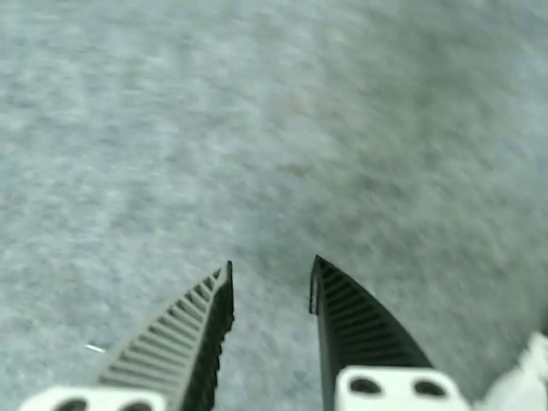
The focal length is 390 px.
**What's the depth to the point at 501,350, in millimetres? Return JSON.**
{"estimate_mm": 153}

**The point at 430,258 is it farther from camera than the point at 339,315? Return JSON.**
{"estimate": true}

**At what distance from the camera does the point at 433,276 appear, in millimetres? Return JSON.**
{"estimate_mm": 147}

